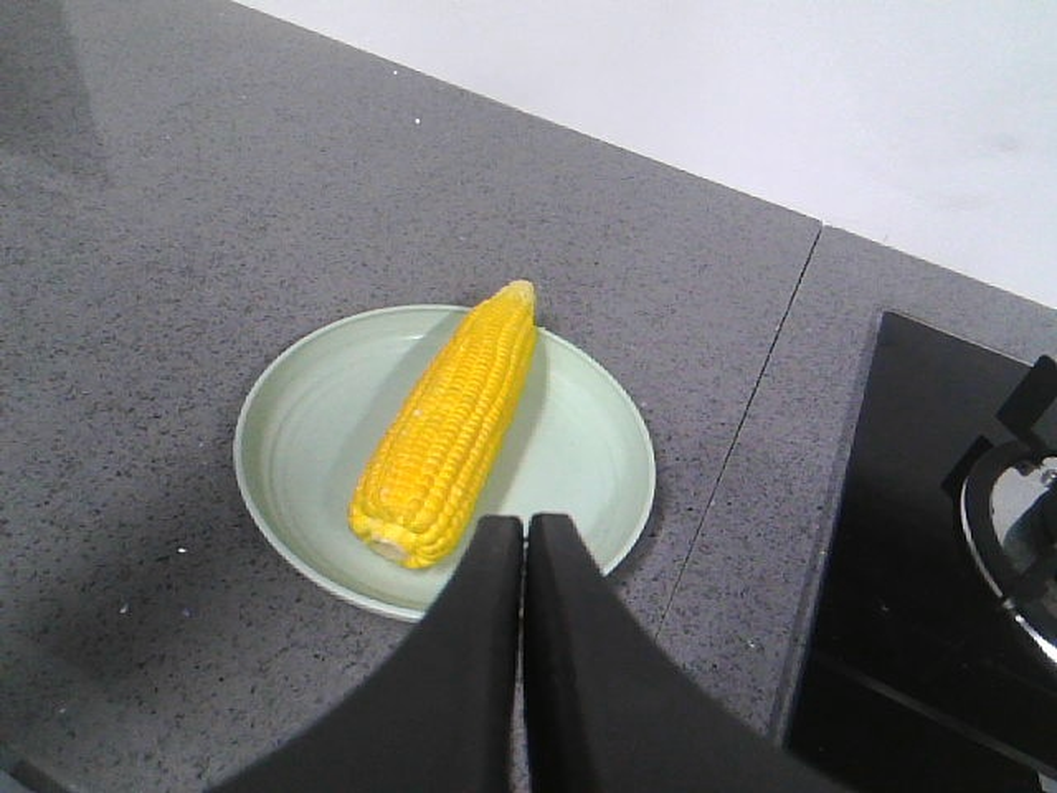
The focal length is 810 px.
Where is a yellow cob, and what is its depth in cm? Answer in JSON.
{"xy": [423, 478], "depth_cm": 33.6}
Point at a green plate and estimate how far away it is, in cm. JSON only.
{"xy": [321, 405], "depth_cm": 40.5}
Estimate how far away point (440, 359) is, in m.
0.391
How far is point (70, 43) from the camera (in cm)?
65.9
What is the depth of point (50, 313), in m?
0.434
